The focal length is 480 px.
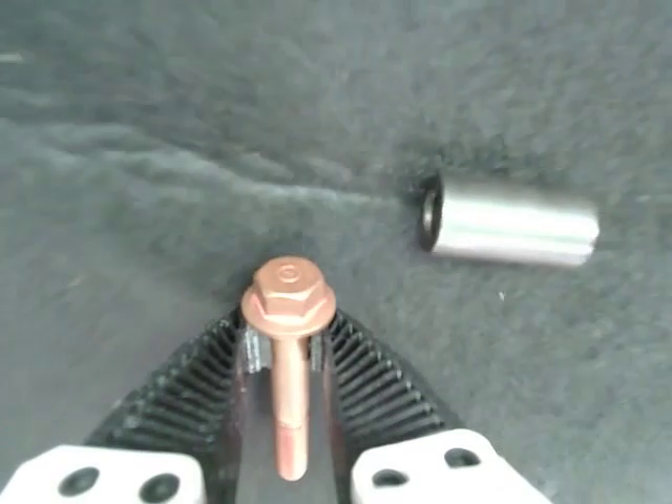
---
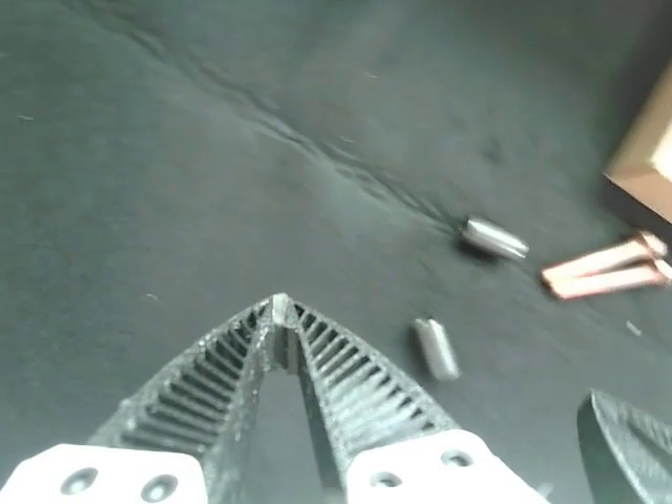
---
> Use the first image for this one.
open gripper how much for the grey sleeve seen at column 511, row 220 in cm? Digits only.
2
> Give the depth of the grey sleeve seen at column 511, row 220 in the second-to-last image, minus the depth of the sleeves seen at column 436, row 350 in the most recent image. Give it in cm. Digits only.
-16
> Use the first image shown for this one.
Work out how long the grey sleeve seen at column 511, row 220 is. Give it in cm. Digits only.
4
